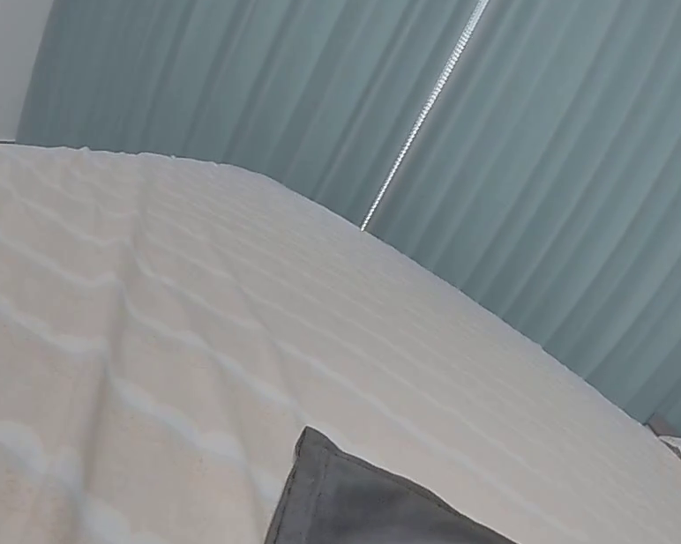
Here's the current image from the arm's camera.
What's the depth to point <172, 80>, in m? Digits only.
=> 1.77
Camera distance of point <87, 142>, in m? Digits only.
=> 1.86
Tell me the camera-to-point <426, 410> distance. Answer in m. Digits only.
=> 0.41
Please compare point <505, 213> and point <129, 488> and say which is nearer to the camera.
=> point <129, 488>
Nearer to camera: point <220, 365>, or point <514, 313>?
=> point <220, 365>
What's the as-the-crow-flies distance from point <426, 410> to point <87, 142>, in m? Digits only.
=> 1.99
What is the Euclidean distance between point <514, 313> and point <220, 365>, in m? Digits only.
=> 1.57
